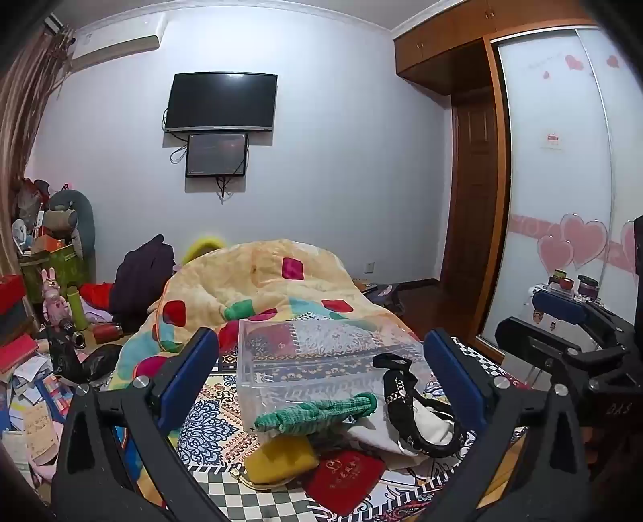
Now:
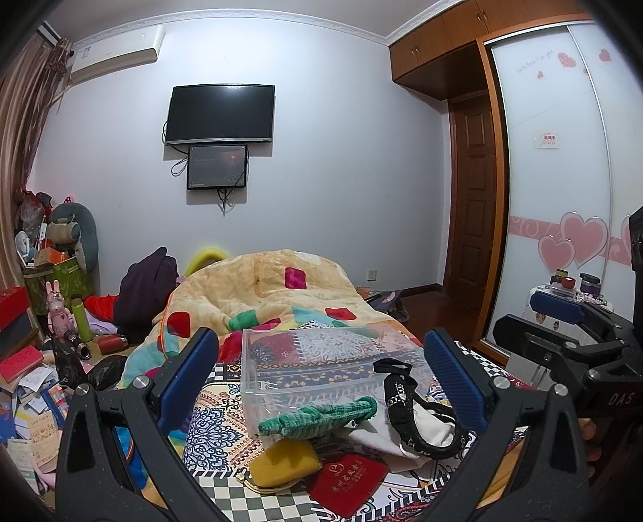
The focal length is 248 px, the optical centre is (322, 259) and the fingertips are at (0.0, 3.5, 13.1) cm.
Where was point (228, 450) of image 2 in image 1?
[223, 444]
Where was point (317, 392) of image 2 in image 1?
[314, 386]
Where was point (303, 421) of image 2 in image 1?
[301, 417]
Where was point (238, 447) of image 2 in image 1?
[233, 441]
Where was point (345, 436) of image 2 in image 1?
[343, 432]
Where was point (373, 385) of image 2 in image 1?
[370, 379]
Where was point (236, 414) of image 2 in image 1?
[231, 407]
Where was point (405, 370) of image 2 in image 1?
[404, 366]
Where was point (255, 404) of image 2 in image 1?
[252, 398]
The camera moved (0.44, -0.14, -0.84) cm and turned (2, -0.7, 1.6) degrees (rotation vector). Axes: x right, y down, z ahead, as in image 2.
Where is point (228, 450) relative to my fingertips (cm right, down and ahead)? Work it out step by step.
In image 1: (223, 444)
Lens distortion: too large to triangulate
Depth by eye ≈ 20.1 cm
Right of the camera ≈ -10.6 cm
Down from the camera ≈ 21.5 cm
Offset = (right, down, depth) - fingertips = (-10.6, 21.5, 20.1) - (0.0, 3.5, 13.1) = (-10.6, 18.0, 7.0) cm
Between the fingers? no
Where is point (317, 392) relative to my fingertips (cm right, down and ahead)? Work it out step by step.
In image 1: (314, 386)
Lens distortion: too large to triangulate
Depth by eye ≈ 24.4 cm
Right of the camera ≈ -0.6 cm
Down from the camera ≈ 14.6 cm
Offset = (right, down, depth) - fingertips = (-0.6, 14.6, 24.4) - (0.0, 3.5, 13.1) = (-0.6, 11.1, 11.3) cm
Between the fingers? no
